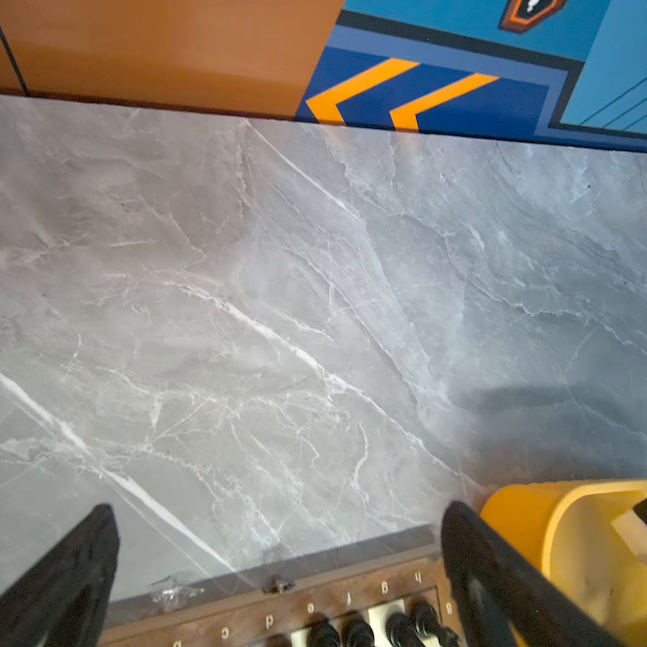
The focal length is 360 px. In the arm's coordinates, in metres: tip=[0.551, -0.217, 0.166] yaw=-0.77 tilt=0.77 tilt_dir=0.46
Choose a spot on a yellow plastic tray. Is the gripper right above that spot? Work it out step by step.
Yellow plastic tray: at (551, 520)
Going straight down, the gripper lands at: (207, 463)
Gap right in the image ≈ 0.189 m
Gap up in the image ≈ -0.030 m
Image right, in the arm's axes = (cos(yaw), sin(yaw)) = (cos(-0.77), sin(-0.77)) = (0.718, -0.696)
Image up, in the arm's axes = (-sin(yaw), cos(yaw)) = (0.696, 0.718)
Move = gap right × image right + gap up × image up = 0.189 × (0.718, -0.696) + (-0.030) × (0.696, 0.718) = (0.115, -0.153) m
Goal = tip + move = (0.551, -0.217) + (0.115, -0.153) = (0.666, -0.370) m
Distance to move = √(0.115² + (-0.153)²) = 0.191 m
Lined up (within 0.02 m)? 0.191 ≥ 0.02, so no
